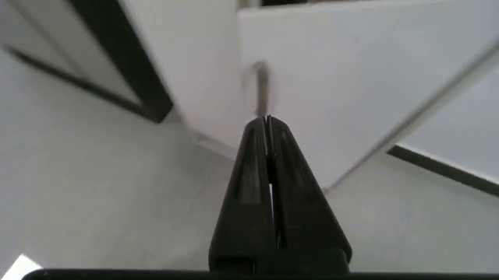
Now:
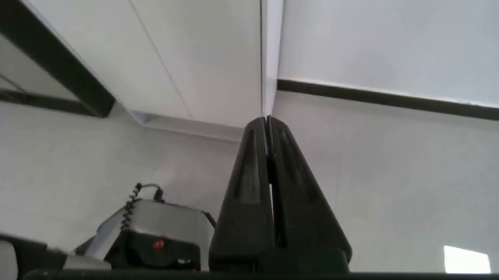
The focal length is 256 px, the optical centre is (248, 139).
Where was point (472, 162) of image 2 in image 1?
out of view
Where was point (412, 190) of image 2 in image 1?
out of view
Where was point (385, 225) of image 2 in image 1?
out of view
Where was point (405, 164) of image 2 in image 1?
out of view
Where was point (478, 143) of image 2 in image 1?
out of view
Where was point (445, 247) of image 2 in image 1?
out of view
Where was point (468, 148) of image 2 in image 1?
out of view
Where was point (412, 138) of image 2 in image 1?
out of view
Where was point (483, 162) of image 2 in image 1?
out of view
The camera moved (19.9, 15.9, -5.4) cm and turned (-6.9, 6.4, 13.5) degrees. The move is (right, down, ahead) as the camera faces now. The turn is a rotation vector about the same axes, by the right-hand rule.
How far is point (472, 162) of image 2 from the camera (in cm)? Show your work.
Same point in image 1: out of view, so can't triangulate
Depth by eye ≈ 98.5 cm
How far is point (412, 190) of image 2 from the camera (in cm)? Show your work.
Same point in image 1: out of view, so can't triangulate
Depth by eye ≈ 95.7 cm
